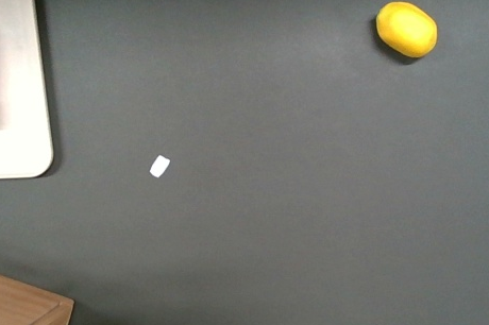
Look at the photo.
Estimate the distance that separates the yellow lemon at x=407, y=28 and the tray at x=13, y=148. Round it.
Around 55 cm.

Quick one: depth of the tray at x=13, y=148? Round it.
Around 56 cm.

What is the longest dimension of the yellow lemon at x=407, y=28? Round it.
Around 8 cm.

